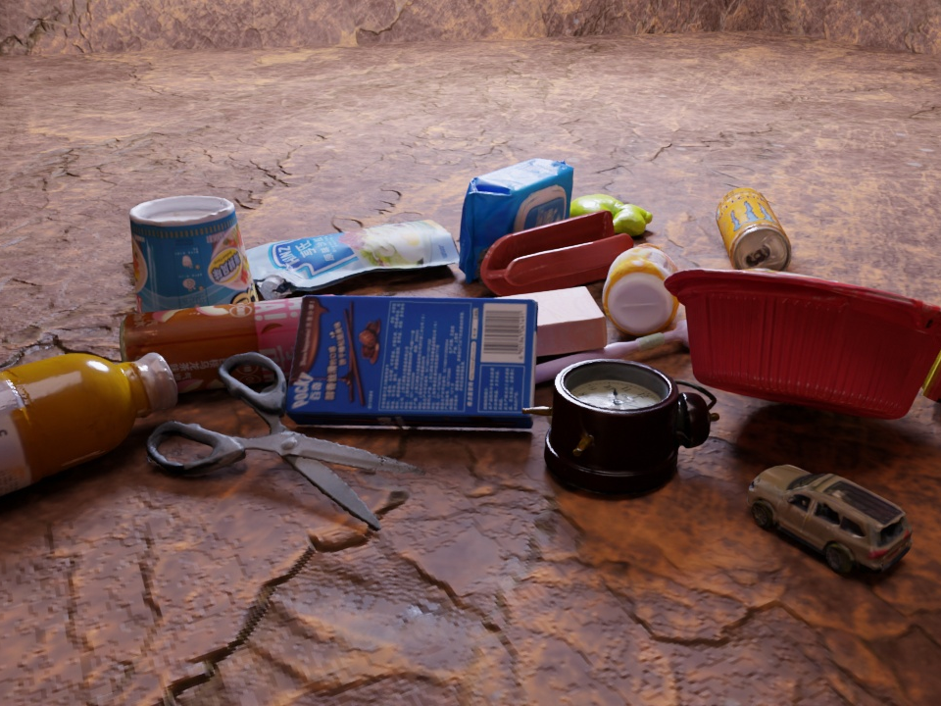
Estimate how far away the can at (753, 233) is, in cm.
89.7
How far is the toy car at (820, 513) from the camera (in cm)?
48.6
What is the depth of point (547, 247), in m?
0.775
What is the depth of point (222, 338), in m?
0.598
